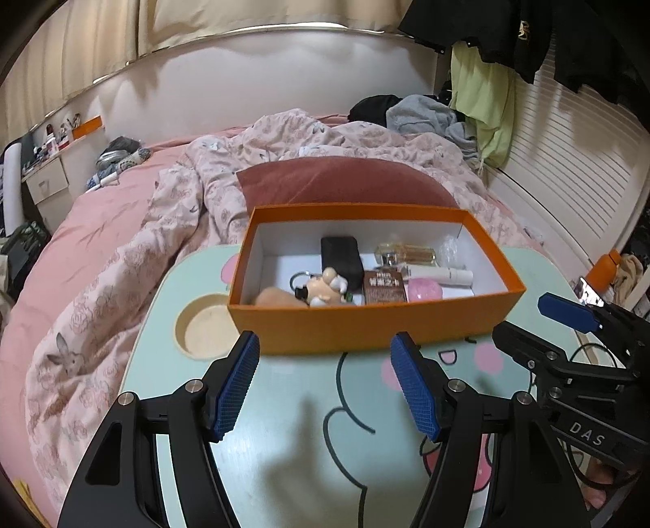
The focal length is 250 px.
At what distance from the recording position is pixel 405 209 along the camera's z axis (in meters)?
0.25

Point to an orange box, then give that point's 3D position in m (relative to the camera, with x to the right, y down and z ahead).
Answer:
(366, 324), at (0.030, 0.036, 0.171)

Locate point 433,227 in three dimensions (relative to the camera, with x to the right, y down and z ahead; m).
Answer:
(0.126, -0.052, 0.265)

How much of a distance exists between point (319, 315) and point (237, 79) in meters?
1.28

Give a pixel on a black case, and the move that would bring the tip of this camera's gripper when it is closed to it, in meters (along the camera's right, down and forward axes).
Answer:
[341,256], offset (0.018, -0.051, 0.116)

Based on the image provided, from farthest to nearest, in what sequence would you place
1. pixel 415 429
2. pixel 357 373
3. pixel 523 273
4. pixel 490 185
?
pixel 490 185 > pixel 523 273 > pixel 357 373 > pixel 415 429

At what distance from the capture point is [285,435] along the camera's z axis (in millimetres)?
152

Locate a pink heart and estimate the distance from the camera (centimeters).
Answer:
(425, 289), 23.9 centimeters

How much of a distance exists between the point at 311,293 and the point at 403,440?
0.463 ft

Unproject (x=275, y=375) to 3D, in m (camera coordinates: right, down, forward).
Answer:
(-0.039, 0.083, 0.187)

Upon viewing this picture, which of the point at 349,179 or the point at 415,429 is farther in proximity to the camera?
the point at 349,179

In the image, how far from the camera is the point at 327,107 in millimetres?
1075

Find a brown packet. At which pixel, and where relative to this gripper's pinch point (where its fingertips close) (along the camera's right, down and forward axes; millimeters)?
(383, 286), offset (57, -22, 99)

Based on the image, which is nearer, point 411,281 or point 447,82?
point 411,281

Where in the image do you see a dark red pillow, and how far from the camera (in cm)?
(345, 182), 30.8 cm

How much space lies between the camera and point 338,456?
14.1 centimetres

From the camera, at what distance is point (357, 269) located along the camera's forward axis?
0.766 feet

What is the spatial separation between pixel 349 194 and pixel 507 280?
20.8cm

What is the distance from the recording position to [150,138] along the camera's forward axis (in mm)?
984

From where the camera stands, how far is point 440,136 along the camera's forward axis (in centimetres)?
87.9

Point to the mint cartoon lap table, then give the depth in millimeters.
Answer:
(284,446), 146 millimeters

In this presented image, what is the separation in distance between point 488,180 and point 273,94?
1.07 metres

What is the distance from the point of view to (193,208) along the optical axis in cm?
49.6
